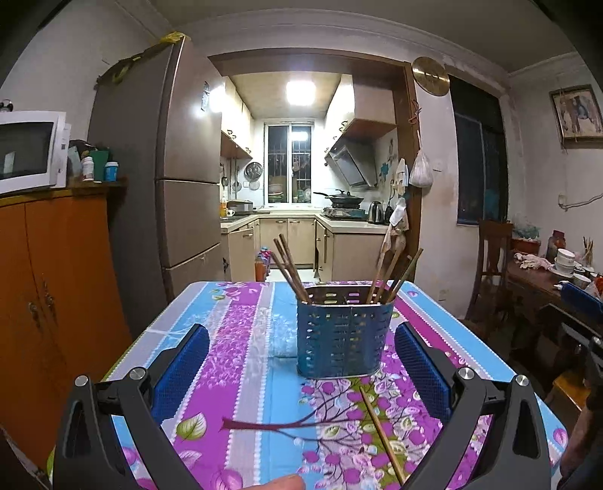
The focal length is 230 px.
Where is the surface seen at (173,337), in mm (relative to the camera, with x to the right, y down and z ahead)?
(-276, 176, 427)

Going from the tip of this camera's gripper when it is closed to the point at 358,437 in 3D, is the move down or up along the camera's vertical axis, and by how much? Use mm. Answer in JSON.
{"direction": "down", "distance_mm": 199}

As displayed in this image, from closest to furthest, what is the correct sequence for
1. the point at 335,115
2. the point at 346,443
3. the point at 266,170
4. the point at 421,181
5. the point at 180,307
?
1. the point at 346,443
2. the point at 180,307
3. the point at 421,181
4. the point at 335,115
5. the point at 266,170

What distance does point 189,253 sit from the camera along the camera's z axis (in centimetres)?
95.6

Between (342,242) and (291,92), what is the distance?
1970 mm

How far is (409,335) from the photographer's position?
0.098m

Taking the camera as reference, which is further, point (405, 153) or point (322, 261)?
point (322, 261)

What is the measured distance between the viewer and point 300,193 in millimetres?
3639

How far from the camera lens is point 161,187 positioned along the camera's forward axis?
0.737 meters

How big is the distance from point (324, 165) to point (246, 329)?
337.2 cm

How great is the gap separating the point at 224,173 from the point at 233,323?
2.993 metres

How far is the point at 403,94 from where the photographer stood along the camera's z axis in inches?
51.00

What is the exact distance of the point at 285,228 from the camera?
317.8cm

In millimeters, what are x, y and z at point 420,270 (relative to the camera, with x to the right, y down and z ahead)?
(862, 101, 1520)

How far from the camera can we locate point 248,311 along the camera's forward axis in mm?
567

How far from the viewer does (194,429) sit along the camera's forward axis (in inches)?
8.81

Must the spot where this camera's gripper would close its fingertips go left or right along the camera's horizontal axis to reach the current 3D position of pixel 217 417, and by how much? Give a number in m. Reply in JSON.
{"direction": "left", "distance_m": 0.116}

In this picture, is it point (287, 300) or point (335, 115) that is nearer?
point (287, 300)

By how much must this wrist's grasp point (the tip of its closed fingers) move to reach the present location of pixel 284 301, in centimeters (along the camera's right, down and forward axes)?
(-4.4, 8.8, 49.4)

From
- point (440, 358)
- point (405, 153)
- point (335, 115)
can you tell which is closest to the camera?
point (440, 358)

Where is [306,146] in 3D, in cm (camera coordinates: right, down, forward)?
(9.2, -177.3, 344.6)

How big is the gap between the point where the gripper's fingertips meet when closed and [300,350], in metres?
0.244

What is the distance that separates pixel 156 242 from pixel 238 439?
2.629 ft

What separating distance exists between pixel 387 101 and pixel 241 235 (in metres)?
1.677

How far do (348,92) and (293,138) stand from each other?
6.242ft

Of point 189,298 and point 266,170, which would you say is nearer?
point 189,298

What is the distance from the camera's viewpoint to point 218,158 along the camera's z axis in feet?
3.956
